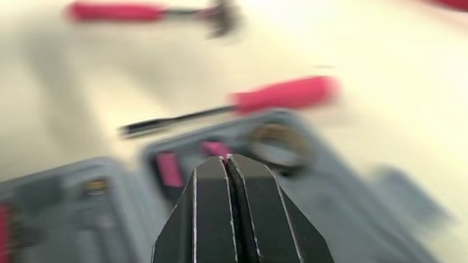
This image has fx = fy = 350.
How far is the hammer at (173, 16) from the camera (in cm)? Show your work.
Real size ~ 17.6 cm
Opposite edges: (77, 21), (234, 14)
Size in pixels = sqrt((234 - 77)**2 + (21 - 14)**2) = 157 px
Depth = focal length * real size / size in pixels = 350 * 17.6 / 157 = 39.2 cm
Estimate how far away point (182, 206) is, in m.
0.071
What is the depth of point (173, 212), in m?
0.071
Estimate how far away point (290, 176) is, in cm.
22.3
